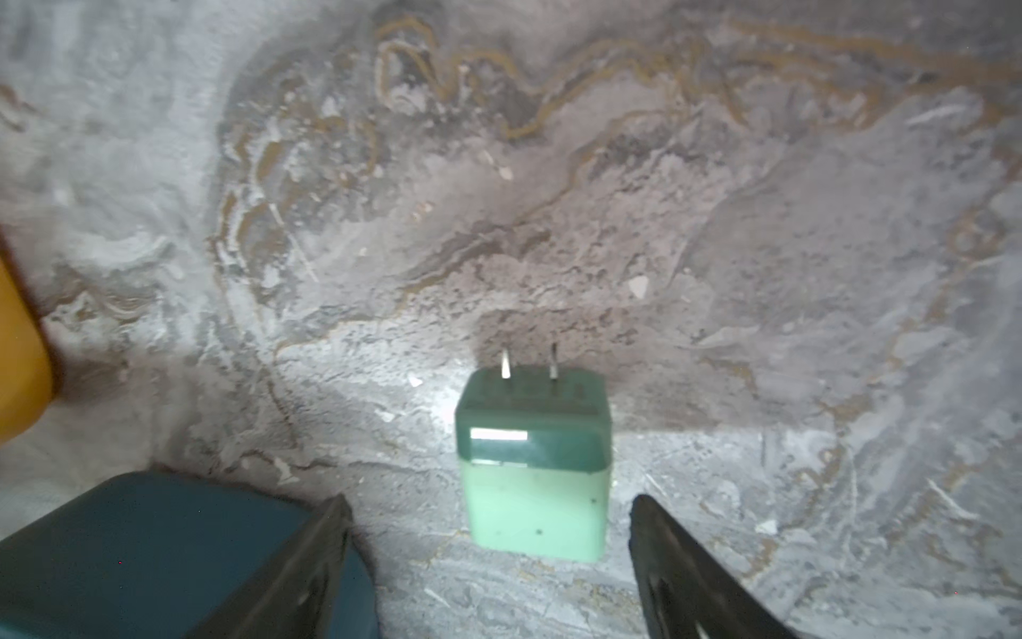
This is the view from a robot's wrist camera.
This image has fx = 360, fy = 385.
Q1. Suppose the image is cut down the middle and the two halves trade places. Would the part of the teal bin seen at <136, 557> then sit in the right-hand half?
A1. yes

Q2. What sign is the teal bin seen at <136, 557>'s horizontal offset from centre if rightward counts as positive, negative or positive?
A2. negative

